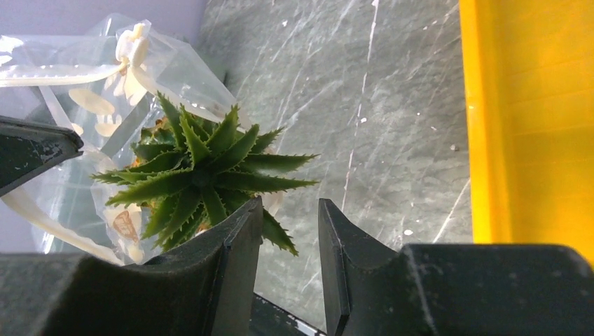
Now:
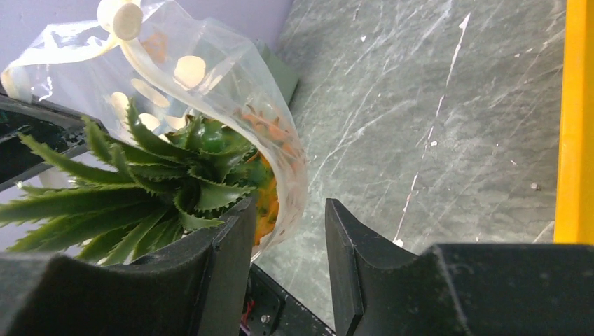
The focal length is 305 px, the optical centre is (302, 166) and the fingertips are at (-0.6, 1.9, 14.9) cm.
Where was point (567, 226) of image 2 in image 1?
[480, 181]
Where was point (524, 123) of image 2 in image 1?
[438, 91]
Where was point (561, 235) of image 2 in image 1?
[476, 190]
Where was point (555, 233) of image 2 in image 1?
[472, 189]
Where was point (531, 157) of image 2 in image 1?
[447, 122]
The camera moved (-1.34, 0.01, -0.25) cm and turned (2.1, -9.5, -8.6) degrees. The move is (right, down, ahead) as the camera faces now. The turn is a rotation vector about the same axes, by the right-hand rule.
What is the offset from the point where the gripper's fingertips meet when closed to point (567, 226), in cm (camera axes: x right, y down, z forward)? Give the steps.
Same point in image 1: (480, 181)
Lens distortion: small, but the parallax is too slight for a reliable depth
Depth ≈ 19.5 cm
Right of the camera ≈ 17.2 cm
Down from the camera ≈ 3.9 cm
From the fingertips = (right, down, depth) - fingertips = (17.2, 3.9, 19.5) - (-0.6, 1.9, 14.9) = (17.8, 2.0, 4.6) cm
If I closed now, would that point be between the fingertips? no
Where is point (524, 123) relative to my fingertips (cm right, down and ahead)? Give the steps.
Same point in image 1: (438, 91)
Lens distortion: small, but the parallax is too slight for a reliable depth
Depth ≈ 29.1 cm
Right of the camera ≈ 21.5 cm
Down from the camera ≈ -4.2 cm
From the fingertips = (right, down, depth) - fingertips = (21.5, -4.2, 29.1) - (-0.6, 1.9, 14.9) = (22.1, -6.1, 14.2) cm
If I closed now, would that point be between the fingertips? no
